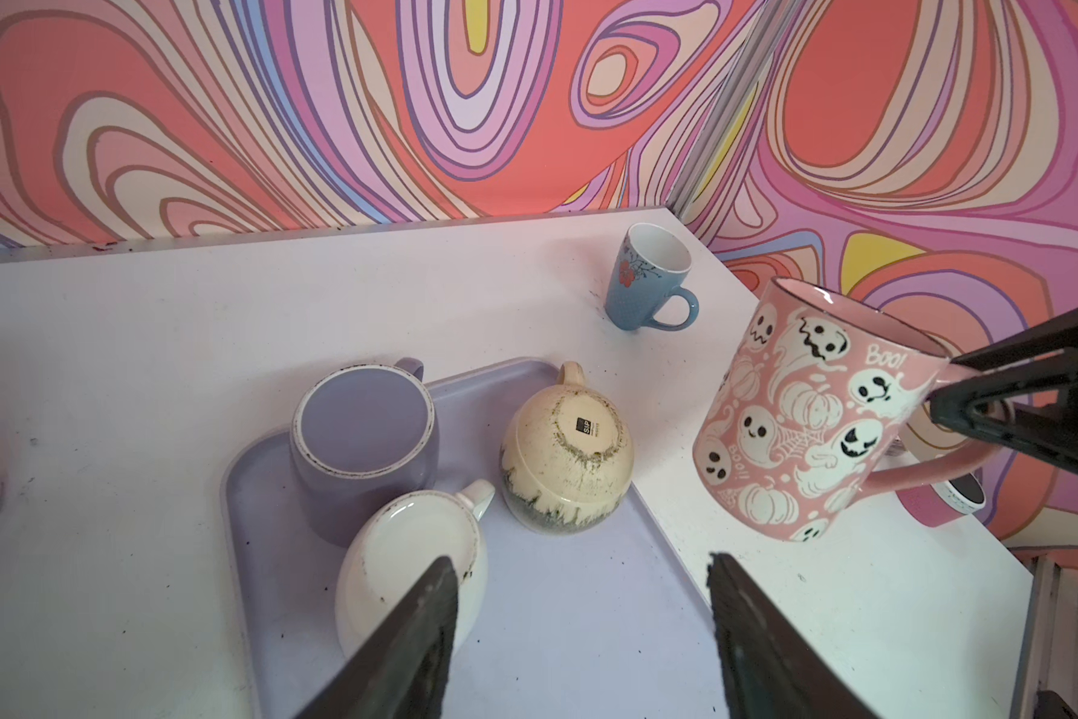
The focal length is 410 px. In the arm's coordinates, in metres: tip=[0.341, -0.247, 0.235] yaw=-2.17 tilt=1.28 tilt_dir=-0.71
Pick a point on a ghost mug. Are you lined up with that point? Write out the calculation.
Ghost mug: pixel (824, 421)
Spot straight below the gripper: (453, 711)
Gap right in the image ≈ 0.125 m
Gap up in the image ≈ 0.081 m
Image right, in the arm's axes = (cos(yaw), sin(yaw)) = (cos(-2.17), sin(-2.17)) = (-0.564, -0.826)
Image up, in the arm's axes = (-sin(yaw), cos(yaw)) = (0.826, -0.564)
Move = gap right × image right + gap up × image up = 0.125 × (-0.564, -0.826) + 0.081 × (0.826, -0.564) = (-0.004, -0.149) m
New position = tip + move = (0.341, -0.247) + (-0.004, -0.149) = (0.337, -0.396) m
Length of the move = √((-0.004)² + (-0.149)²) = 0.149 m
Lined up (within 0.02 m)? 0.149 ≥ 0.02, so no
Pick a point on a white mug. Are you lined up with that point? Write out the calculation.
White mug: pixel (408, 545)
Spot straight below the gripper: (453, 711)
Gap right in the image ≈ -0.045 m
Gap up in the image ≈ 0.046 m
Image right, in the arm's axes = (cos(yaw), sin(yaw)) = (cos(-2.17), sin(-2.17)) = (-0.564, -0.826)
Image up, in the arm's axes = (-sin(yaw), cos(yaw)) = (0.826, -0.564)
Move = gap right × image right + gap up × image up = -0.045 × (-0.564, -0.826) + 0.046 × (0.826, -0.564) = (0.063, 0.011) m
New position = tip + move = (0.341, -0.247) + (0.063, 0.011) = (0.404, -0.236) m
Length of the move = √(0.063² + 0.011²) = 0.064 m
Lined up (within 0.02 m)? 0.064 ≥ 0.02, so no
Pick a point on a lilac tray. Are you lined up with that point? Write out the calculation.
Lilac tray: pixel (566, 620)
Spot straight below the gripper: (453, 711)
Gap right in the image ≈ 0.068 m
Gap up in the image ≈ 0.048 m
Image right, in the arm's axes = (cos(yaw), sin(yaw)) = (cos(-2.17), sin(-2.17)) = (-0.564, -0.826)
Image up, in the arm's axes = (-sin(yaw), cos(yaw)) = (0.826, -0.564)
Move = gap right × image right + gap up × image up = 0.068 × (-0.564, -0.826) + 0.048 × (0.826, -0.564) = (0.001, -0.083) m
New position = tip + move = (0.341, -0.247) + (0.001, -0.083) = (0.342, -0.330) m
Length of the move = √(0.001² + (-0.083)²) = 0.083 m
Lined up (within 0.02 m)? 0.083 ≥ 0.02, so no
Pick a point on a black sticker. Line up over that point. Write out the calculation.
Black sticker: pixel (583, 426)
Spot straight below the gripper: (453, 711)
Gap right in the image ≈ 0.048 m
Gap up in the image ≈ 0.137 m
Image right, in the arm's axes = (cos(yaw), sin(yaw)) = (cos(-2.17), sin(-2.17)) = (-0.564, -0.826)
Image up, in the arm's axes = (-sin(yaw), cos(yaw)) = (0.826, -0.564)
Move = gap right × image right + gap up × image up = 0.048 × (-0.564, -0.826) + 0.137 × (0.826, -0.564) = (0.086, -0.117) m
New position = tip + move = (0.341, -0.247) + (0.086, -0.117) = (0.427, -0.364) m
Length of the move = √(0.086² + (-0.117)²) = 0.145 m
Already lined up (within 0.02 m)? 0.145 ≥ 0.02, so no
